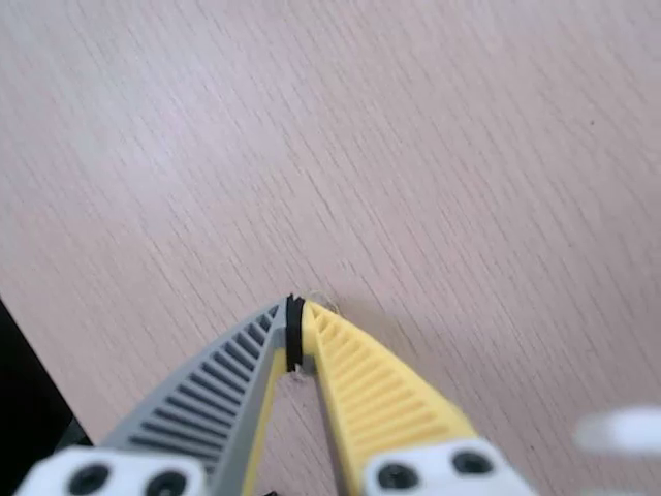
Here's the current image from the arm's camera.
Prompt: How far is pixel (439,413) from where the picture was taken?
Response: 0.085 metres.

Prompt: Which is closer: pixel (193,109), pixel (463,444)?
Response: Pixel (463,444).

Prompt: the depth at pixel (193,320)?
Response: 0.143 metres.

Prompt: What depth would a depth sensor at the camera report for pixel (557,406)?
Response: 0.132 metres.

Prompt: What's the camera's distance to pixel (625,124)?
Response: 0.121 metres.

